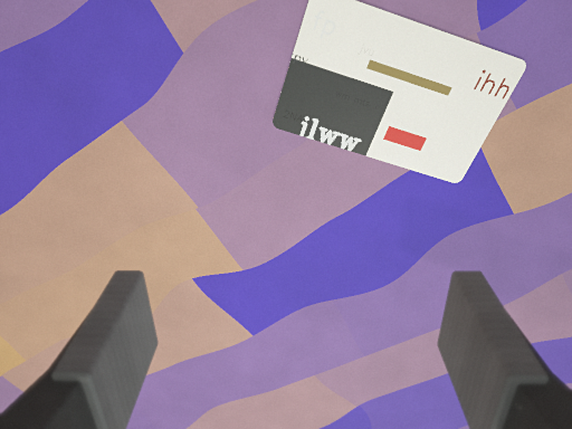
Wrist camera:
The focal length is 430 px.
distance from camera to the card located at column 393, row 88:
169mm.
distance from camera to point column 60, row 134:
184mm.
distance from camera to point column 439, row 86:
168mm.
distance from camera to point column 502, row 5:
154mm.
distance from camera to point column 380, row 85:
169mm.
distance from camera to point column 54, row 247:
214mm.
